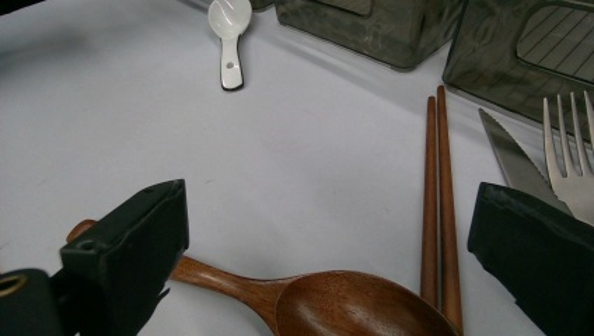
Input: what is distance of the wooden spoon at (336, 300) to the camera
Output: 11.9 cm
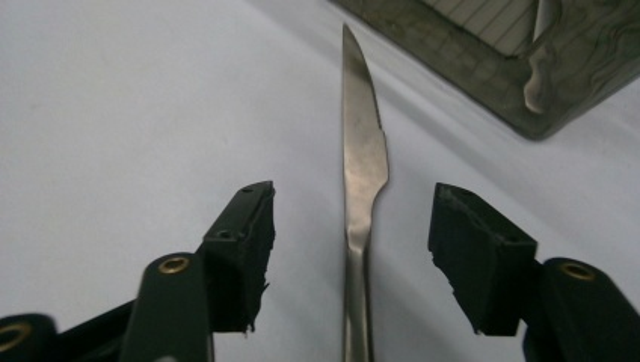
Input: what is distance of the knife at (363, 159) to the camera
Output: 15.1 cm
